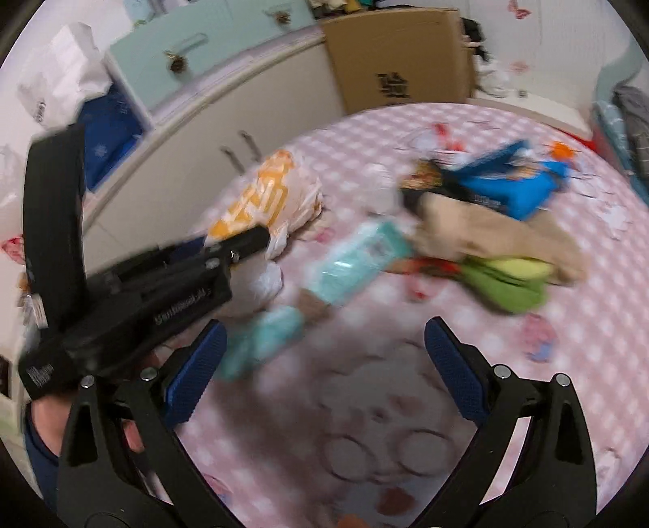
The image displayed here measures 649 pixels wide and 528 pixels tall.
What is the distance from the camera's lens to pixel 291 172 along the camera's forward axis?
0.176 m

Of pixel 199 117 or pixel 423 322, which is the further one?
pixel 199 117

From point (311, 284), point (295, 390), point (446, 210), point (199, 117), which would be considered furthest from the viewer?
point (199, 117)

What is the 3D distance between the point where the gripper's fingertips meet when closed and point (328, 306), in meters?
0.025

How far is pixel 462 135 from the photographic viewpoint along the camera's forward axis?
0.730 feet

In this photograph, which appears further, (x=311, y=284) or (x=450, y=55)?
(x=450, y=55)

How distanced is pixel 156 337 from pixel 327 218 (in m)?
0.158

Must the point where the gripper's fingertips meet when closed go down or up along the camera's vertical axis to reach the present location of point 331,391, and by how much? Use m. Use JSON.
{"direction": "down", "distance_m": 0.044}

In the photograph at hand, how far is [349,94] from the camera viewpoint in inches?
32.38

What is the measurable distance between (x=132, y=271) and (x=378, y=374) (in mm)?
165

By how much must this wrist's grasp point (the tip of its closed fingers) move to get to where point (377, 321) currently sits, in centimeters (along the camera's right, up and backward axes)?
(2.9, -0.6, -1.5)

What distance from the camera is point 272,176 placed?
6.78 inches

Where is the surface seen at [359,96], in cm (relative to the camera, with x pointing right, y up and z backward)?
(12.4, 57.7, -80.8)

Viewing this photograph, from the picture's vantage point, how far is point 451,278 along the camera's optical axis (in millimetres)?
144

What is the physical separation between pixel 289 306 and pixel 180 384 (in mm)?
107

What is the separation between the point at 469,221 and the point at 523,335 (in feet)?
0.259

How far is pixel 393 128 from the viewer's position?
259 mm

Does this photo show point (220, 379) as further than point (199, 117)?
No

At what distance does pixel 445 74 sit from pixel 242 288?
822 mm

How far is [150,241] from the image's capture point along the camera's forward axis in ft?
1.578

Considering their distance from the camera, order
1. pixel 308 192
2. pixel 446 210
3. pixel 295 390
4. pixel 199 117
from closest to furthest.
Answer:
pixel 446 210 → pixel 295 390 → pixel 308 192 → pixel 199 117

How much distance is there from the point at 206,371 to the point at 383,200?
0.175 meters

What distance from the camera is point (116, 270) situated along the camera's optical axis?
0.118 meters

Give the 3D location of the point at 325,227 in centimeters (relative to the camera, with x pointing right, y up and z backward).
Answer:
(-0.1, 1.8, -20.0)

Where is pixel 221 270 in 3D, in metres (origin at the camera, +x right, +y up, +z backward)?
(-0.044, -0.008, -0.098)

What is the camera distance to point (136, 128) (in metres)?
0.476

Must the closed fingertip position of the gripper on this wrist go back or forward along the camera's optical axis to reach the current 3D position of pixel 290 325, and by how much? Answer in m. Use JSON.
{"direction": "forward", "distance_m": 0.024}
